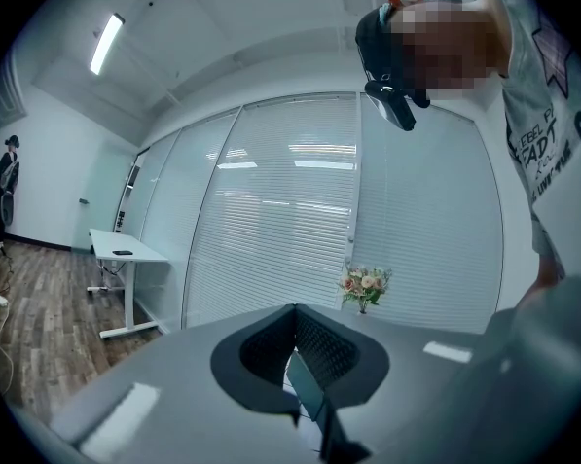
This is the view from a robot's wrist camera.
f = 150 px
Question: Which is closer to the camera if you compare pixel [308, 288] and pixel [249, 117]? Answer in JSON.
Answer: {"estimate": "pixel [308, 288]"}

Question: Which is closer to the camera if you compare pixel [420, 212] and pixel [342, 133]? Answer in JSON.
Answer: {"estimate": "pixel [420, 212]"}

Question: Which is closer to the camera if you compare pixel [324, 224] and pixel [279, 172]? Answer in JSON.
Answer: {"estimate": "pixel [324, 224]"}

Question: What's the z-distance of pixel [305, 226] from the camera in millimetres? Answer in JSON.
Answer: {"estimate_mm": 803}

